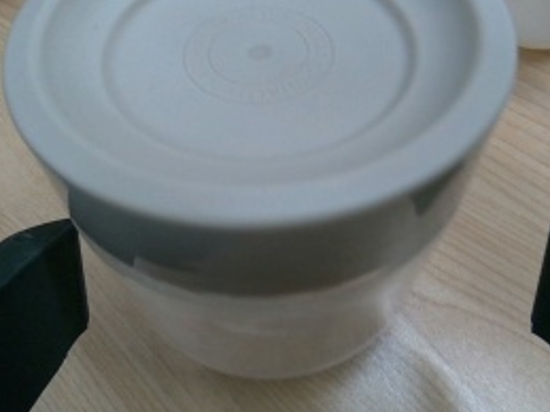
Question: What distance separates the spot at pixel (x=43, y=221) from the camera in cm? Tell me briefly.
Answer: Somewhere near 15.5 cm.

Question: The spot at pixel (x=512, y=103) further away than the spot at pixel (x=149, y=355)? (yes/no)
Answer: Yes.

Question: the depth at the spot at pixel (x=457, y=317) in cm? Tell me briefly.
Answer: The spot at pixel (x=457, y=317) sits about 13.4 cm away.

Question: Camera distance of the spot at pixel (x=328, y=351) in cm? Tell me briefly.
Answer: Maybe 12.3 cm.

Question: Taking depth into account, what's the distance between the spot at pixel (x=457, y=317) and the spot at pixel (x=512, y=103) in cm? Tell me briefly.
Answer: Approximately 9.5 cm.

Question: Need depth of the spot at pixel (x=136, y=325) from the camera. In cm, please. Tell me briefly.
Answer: It's 13.4 cm away.

